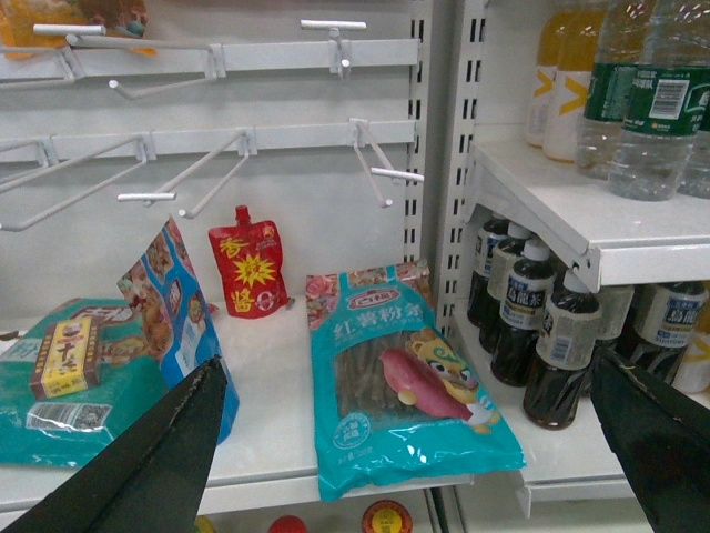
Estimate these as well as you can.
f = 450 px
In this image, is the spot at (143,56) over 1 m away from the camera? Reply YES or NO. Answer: NO
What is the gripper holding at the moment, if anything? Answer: Nothing
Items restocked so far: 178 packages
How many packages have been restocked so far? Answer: 178 packages
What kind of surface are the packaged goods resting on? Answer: They are resting on white store-style shelves.
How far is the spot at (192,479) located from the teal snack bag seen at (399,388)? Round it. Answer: Around 0.43 m
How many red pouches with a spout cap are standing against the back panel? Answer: One
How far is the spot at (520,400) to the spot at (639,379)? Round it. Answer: Around 0.57 m
